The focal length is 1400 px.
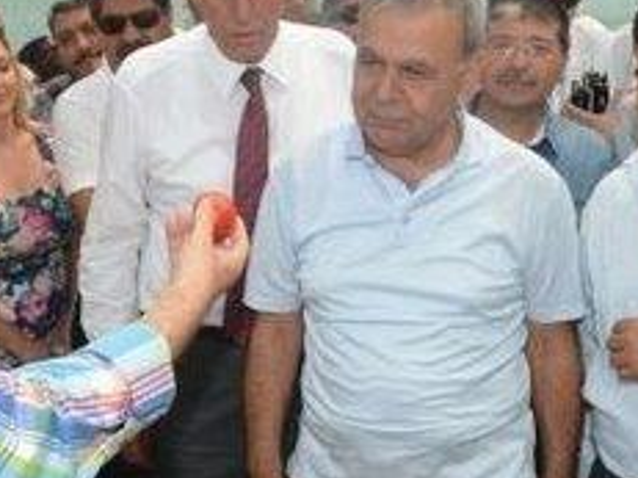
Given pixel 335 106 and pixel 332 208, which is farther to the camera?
pixel 335 106

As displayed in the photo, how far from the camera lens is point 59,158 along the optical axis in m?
3.95

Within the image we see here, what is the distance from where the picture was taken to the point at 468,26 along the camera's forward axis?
2.71 meters

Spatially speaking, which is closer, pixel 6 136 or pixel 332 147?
pixel 332 147

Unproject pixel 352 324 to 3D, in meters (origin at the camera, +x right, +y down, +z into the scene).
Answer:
(0.06, 0.17, 2.75)

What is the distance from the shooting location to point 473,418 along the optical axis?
2.70m

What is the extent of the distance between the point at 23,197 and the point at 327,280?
1.30 meters

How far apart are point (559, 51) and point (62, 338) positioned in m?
1.55

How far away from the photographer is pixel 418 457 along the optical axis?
271cm

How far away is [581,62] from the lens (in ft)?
16.5

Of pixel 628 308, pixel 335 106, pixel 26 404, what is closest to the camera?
pixel 26 404

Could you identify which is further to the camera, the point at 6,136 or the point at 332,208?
the point at 6,136

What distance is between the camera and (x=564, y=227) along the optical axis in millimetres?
2768

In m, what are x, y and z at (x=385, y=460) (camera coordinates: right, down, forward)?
(0.13, 0.43, 2.73)

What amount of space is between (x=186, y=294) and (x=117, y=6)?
2670 millimetres

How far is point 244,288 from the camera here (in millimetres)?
3142

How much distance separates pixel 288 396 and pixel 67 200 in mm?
1136

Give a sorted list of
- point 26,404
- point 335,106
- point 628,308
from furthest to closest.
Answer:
point 335,106 > point 628,308 > point 26,404

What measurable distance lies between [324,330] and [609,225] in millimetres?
583

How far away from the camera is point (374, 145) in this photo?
274cm

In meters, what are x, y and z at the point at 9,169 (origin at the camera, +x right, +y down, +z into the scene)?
(-0.84, -0.19, 3.77)

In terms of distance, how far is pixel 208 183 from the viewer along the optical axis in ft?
10.9

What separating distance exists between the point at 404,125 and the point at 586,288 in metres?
0.50
